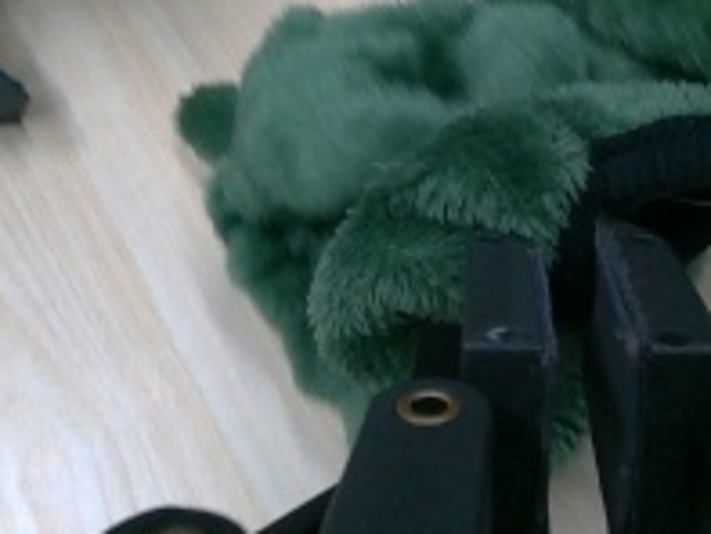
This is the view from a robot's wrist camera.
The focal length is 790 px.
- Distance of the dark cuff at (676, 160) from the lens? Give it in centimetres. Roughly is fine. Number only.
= 10
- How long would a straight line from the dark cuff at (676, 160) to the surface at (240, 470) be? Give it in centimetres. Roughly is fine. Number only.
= 11
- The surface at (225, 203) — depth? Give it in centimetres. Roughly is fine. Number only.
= 18
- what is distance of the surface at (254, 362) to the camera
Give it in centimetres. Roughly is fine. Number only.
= 19
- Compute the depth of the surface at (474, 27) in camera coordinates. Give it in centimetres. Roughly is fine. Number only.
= 17
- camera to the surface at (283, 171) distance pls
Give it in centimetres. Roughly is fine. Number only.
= 16
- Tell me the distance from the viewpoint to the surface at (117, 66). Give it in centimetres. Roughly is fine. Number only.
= 25
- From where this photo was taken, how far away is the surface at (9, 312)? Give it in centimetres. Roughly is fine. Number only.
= 20
